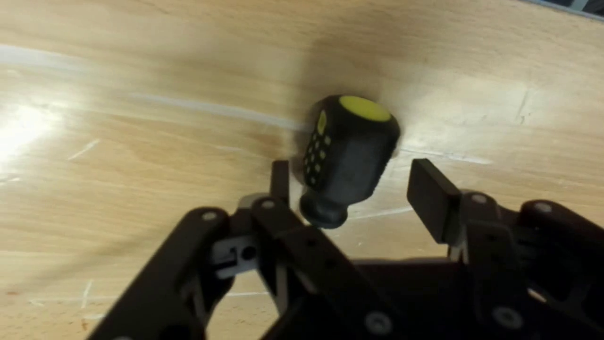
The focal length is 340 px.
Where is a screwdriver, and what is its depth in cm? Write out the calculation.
Pixel: (351, 156)
Edge pixels: (305, 151), (381, 175)
Apparent size = √((381 - 305)² + (175 - 151)²) = 80 px
Real size ≈ 3.3 cm
Depth = focal length × real size / apparent size = 340 × 3.3 / 80 = 14.0 cm
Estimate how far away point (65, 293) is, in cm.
19.5
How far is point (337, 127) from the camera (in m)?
0.13
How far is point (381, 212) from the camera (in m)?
0.19
